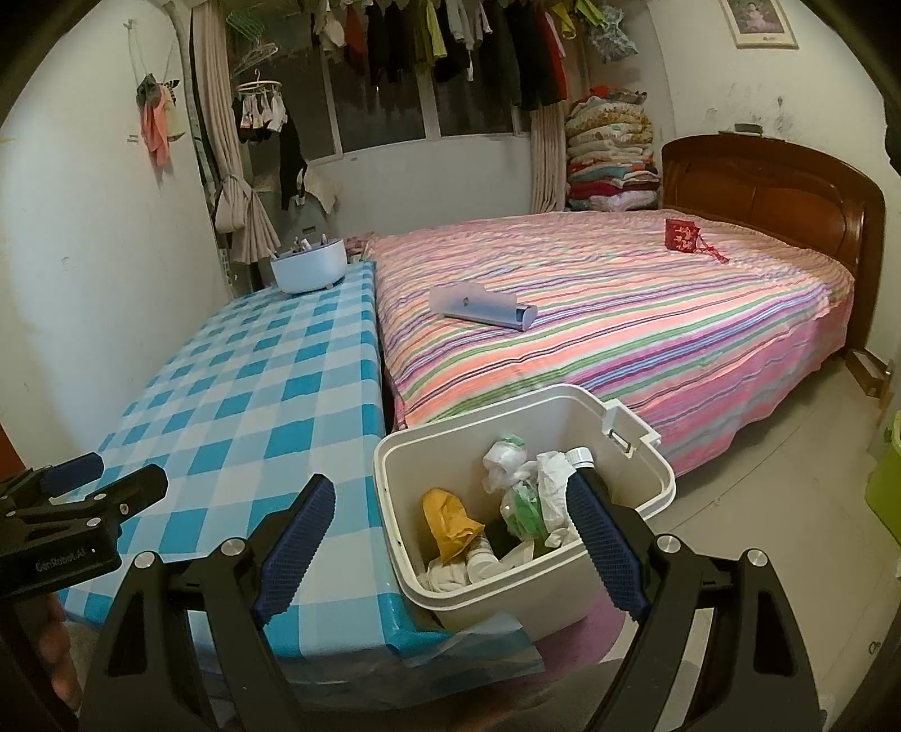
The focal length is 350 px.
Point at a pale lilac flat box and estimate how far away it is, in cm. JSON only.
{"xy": [479, 307], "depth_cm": 47.1}
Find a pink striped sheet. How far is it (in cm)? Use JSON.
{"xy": [647, 326], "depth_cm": 45.6}
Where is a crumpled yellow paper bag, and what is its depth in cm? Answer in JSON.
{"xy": [450, 520], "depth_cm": 31.8}
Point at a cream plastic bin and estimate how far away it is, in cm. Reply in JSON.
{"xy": [529, 586], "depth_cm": 19.2}
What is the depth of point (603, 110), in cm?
174.9
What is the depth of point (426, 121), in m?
2.238
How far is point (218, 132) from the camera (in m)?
1.125
